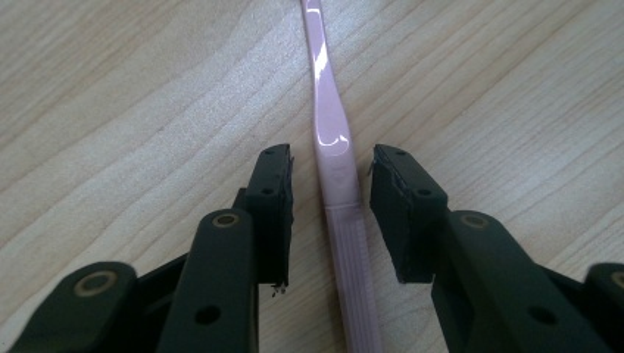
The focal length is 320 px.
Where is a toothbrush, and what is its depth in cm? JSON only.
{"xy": [331, 134], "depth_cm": 10.8}
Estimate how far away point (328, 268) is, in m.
0.119
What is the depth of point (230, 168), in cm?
11.2
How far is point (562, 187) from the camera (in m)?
0.119
